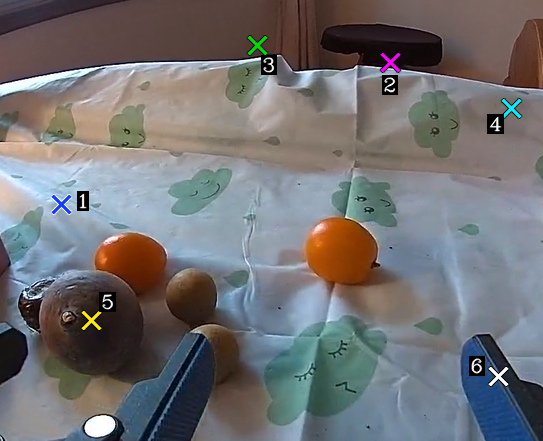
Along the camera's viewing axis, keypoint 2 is 1841 mm out.
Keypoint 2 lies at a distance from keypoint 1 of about 1841 mm.
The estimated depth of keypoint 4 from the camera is 327 mm.
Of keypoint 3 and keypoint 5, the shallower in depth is keypoint 5.
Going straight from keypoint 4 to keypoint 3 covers 2019 mm.
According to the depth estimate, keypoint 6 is 85 mm from the camera.
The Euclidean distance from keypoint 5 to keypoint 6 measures 149 mm.
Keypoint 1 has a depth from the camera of 303 mm.
